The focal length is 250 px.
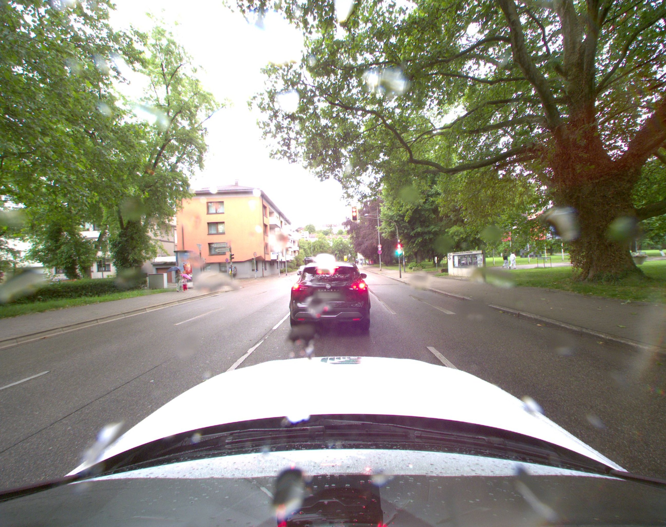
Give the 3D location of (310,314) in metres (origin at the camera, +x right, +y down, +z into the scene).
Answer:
(-0.58, 1.08, 5.23)

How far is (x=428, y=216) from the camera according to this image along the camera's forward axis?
32.3m

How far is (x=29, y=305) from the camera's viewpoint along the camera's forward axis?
9883mm

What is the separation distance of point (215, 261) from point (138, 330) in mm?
29203

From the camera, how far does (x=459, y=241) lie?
30.7m

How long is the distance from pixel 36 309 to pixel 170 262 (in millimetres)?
26479

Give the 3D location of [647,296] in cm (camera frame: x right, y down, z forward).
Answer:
(837, 91, 673)

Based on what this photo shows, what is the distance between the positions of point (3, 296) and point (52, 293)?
1.67 metres

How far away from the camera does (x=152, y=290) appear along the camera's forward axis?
1861 centimetres

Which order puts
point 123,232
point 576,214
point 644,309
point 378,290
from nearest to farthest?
point 644,309 → point 576,214 → point 378,290 → point 123,232

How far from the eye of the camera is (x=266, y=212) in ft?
126

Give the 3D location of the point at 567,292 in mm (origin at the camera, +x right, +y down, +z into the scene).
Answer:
(8043, 1037, 8705)

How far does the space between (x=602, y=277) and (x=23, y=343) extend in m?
18.0

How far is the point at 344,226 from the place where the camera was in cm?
6453

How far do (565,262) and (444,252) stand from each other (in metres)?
23.5

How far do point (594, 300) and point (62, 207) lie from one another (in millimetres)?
21846

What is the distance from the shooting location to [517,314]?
694cm

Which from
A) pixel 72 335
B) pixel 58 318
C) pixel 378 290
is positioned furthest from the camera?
pixel 378 290

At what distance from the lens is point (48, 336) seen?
674 centimetres

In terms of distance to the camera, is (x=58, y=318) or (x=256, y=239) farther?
(x=256, y=239)

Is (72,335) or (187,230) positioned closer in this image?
(72,335)

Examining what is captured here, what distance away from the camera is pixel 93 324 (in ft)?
26.4

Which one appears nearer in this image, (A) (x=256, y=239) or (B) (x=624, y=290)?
(B) (x=624, y=290)
